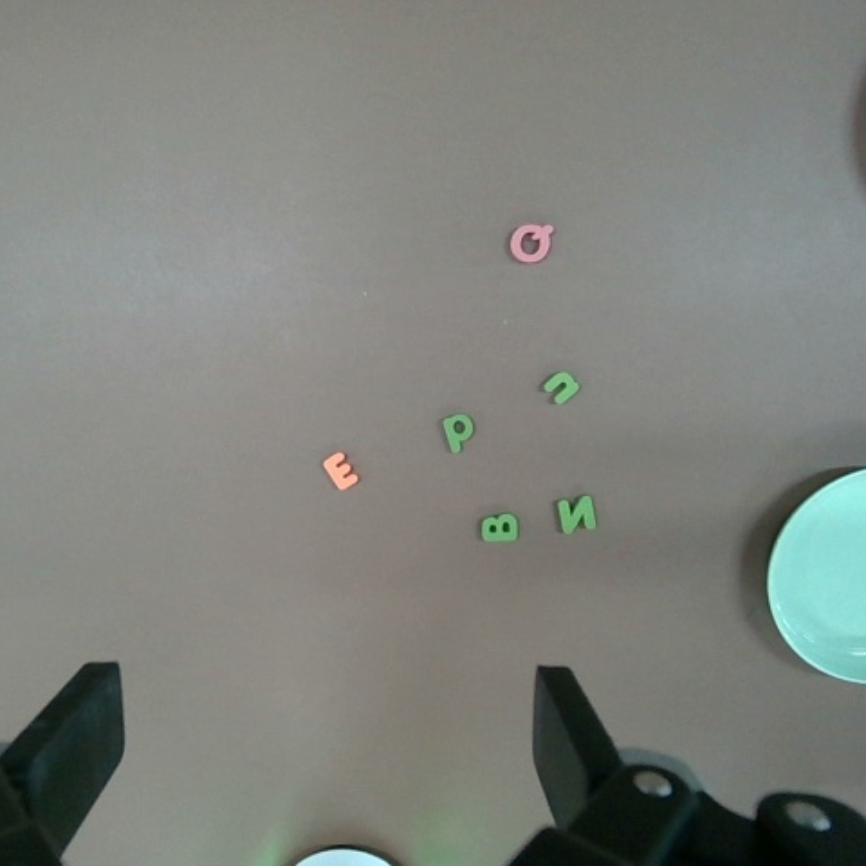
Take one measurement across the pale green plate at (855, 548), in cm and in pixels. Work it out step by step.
Real size ≈ 18.8 cm
Endpoints: (855, 473), (855, 681)
Apparent size = 681 − 473 = 208 px
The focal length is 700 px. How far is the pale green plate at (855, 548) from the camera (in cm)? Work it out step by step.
Depth = focal length × real size / apparent size = 700 × 18.8 / 208 = 63.3 cm
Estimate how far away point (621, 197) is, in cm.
60.0
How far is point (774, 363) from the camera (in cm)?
61.2
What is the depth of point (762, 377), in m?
0.614
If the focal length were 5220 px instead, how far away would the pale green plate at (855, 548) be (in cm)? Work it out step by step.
Depth = focal length × real size / apparent size = 5220 × 18.8 / 208 = 471.8 cm
